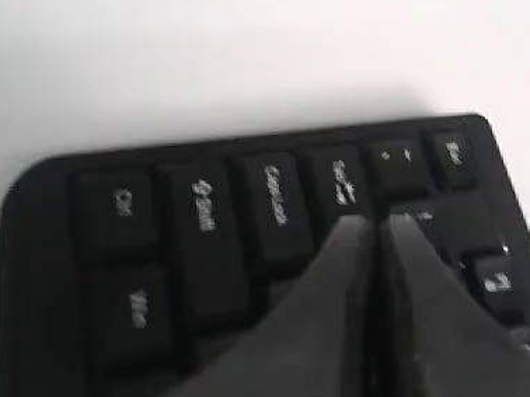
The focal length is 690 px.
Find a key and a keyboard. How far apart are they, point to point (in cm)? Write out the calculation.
Key: at (206, 257), depth: about 16.8 cm
Keyboard: at (145, 257), depth: about 16.5 cm
Offset across the image: about 1.4 cm
Depth offset = 16.8 - 16.5 = 0.3 cm
Total distance = sqrt(offset across the image^2 + depth offset^2) = sqrt(1.4^2 + 0.3^2) = 1.4 cm
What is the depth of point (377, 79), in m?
0.235
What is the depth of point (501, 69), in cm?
25.9
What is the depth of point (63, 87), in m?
0.192
